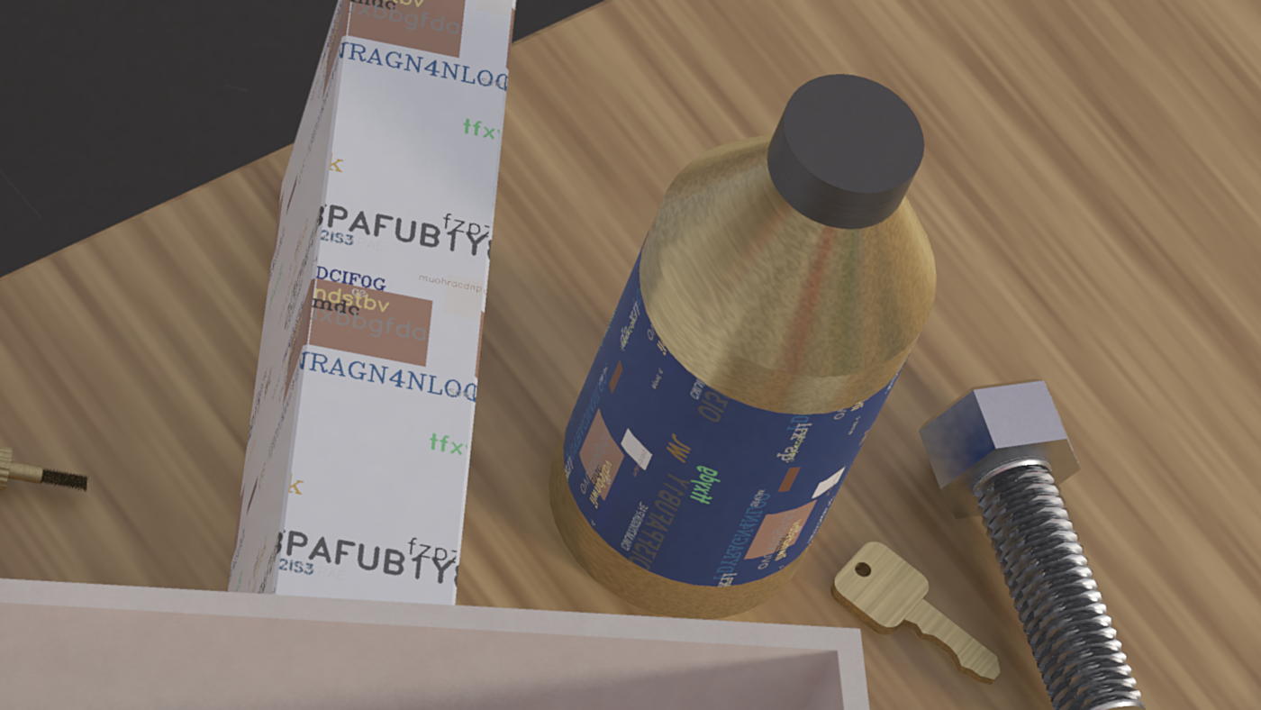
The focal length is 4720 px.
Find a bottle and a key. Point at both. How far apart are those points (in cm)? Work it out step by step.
Bottle: pixel (748, 356), depth ≈ 98.2 cm
Key: pixel (906, 606), depth ≈ 107.7 cm
Gap across the image ≈ 6.9 cm
Depth gap = 107.7 - 98.2 = 9.5 cm
Straight-line distance = sqrt(gap across the image^2 + depth gap^2) = sqrt(6.9^2 + 9.5^2) = 11.7 cm
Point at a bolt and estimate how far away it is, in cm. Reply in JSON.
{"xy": [1032, 534], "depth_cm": 107.4}
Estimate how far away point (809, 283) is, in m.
0.975
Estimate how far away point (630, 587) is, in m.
1.060
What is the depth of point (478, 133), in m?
1.014
